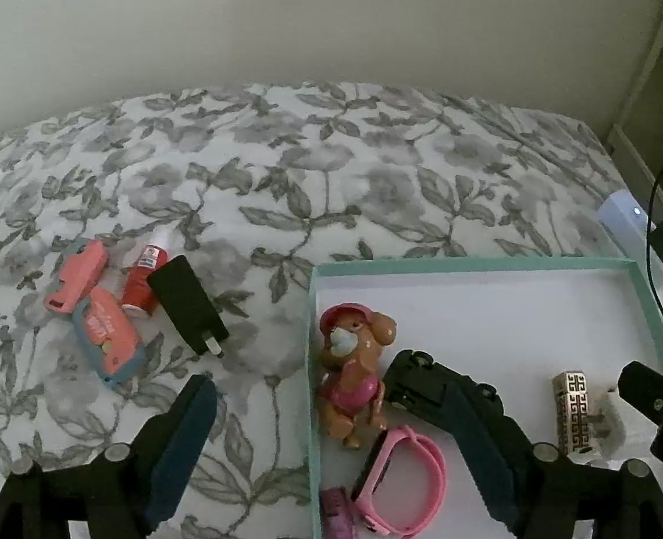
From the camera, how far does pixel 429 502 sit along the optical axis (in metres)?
0.16

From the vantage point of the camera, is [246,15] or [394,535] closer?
[394,535]

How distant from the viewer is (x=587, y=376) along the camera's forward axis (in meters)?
0.21

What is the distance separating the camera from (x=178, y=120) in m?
0.37

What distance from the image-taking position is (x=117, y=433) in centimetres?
18.5

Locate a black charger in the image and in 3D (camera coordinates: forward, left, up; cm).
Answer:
[188,303], at (20.0, 8.5, -2.0)

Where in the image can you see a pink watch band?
(406,486)

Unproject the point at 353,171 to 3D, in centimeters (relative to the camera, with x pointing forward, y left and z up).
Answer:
(31.1, -2.0, 8.7)

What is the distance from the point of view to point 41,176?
328mm

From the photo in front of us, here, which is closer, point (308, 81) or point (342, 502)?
point (342, 502)

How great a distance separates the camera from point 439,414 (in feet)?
0.58

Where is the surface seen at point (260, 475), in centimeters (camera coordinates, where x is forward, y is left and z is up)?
(18.0, 4.1, -11.9)

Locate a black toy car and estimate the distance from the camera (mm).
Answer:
(423, 387), 182 mm

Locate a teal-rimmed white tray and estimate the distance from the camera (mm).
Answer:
[481, 265], 235 mm

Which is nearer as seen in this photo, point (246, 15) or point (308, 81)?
point (246, 15)

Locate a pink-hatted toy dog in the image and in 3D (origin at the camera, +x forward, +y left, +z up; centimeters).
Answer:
(353, 370), at (17.9, -1.2, -5.2)

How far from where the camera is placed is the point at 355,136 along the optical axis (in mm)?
344

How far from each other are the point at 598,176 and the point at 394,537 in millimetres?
442

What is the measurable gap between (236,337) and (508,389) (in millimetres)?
184

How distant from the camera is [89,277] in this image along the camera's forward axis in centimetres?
23.5

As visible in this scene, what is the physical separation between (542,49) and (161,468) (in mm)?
576

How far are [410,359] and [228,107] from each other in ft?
1.13

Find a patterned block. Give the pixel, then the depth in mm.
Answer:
(577, 411), 180 mm
